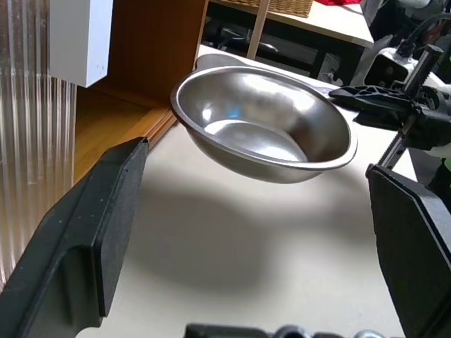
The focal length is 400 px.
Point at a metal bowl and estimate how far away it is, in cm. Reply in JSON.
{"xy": [256, 120], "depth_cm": 36.5}
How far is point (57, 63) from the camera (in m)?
0.173
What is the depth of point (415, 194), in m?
0.088
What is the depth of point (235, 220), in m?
0.332
